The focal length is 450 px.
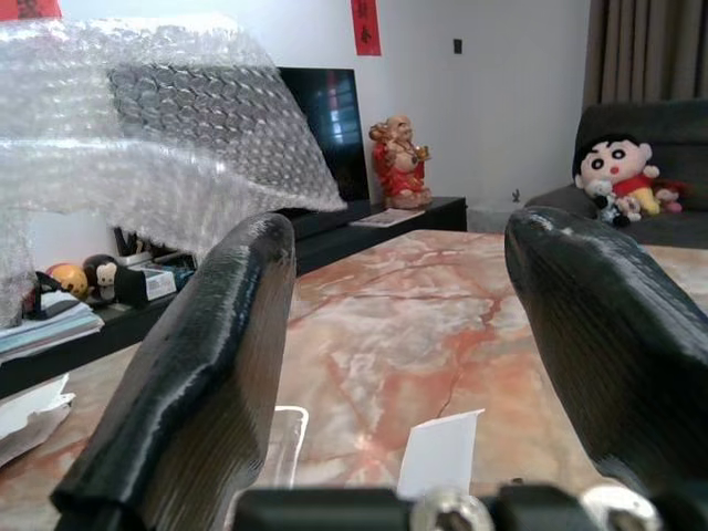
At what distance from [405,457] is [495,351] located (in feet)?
0.643

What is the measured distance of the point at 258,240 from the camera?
0.076m

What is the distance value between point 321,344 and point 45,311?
86.3cm

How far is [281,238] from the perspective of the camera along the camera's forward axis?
85 mm

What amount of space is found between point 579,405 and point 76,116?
23.2 cm

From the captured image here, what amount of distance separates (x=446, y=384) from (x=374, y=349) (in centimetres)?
10.3

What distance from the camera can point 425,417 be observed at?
0.365m

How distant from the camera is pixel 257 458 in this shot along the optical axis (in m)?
0.071

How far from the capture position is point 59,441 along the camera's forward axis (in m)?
0.393

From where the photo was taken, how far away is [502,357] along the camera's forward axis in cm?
43.8

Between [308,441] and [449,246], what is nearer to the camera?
[308,441]

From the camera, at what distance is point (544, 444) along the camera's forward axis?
0.316 meters

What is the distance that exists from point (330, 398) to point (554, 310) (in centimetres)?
35.6

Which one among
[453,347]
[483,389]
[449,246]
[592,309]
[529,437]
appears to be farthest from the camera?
[449,246]

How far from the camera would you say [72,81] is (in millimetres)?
208

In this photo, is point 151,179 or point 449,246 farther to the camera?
point 449,246

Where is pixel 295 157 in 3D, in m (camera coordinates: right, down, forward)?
(-0.033, -0.061, 0.272)

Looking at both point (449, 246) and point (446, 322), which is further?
point (449, 246)

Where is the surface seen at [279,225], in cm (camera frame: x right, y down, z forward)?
(-1.4, -0.7, 8.8)

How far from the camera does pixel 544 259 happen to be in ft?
0.251

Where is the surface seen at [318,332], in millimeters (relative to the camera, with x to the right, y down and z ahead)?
(-41, 89, 547)

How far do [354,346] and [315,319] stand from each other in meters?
0.101

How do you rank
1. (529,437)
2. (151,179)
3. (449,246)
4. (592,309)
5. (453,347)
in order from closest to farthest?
(592,309)
(151,179)
(529,437)
(453,347)
(449,246)
